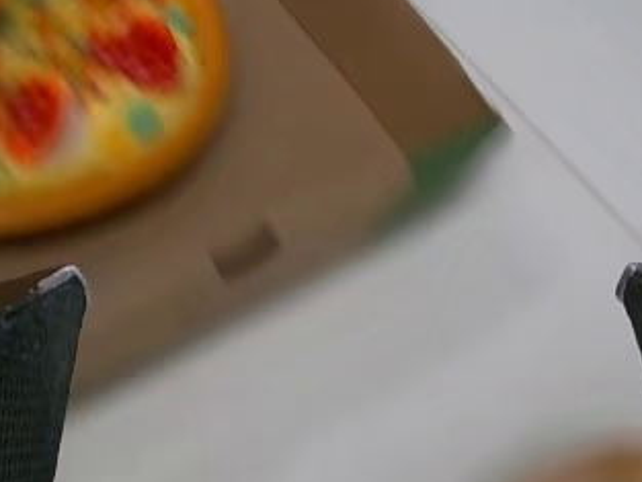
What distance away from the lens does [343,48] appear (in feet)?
0.97

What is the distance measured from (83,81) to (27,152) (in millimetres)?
32

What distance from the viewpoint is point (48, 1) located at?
0.846 ft

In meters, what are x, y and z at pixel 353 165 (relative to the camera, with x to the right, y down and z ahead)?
(0.011, -0.026, 0.277)

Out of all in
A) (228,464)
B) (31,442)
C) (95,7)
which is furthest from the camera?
(95,7)

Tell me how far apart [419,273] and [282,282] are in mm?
46

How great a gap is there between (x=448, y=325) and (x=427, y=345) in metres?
0.01

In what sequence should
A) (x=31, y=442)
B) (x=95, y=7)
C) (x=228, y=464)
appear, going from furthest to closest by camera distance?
(x=95, y=7), (x=228, y=464), (x=31, y=442)

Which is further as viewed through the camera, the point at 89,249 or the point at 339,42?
the point at 339,42

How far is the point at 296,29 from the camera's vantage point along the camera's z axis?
1.005ft

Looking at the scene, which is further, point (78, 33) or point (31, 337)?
point (78, 33)

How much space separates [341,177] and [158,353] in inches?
3.48

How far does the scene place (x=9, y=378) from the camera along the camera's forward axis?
7.5 centimetres

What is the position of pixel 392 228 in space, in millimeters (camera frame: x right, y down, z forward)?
(23, -4, 264)

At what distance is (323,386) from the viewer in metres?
0.23

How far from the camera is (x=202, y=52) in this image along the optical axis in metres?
0.27

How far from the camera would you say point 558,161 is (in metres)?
0.30

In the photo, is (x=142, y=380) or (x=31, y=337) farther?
(x=142, y=380)

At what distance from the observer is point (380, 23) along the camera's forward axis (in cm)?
28.1

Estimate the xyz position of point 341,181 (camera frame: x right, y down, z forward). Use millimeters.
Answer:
(7, -20, 268)

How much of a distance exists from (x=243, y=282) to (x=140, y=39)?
0.292 feet

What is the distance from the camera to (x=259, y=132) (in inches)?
10.76
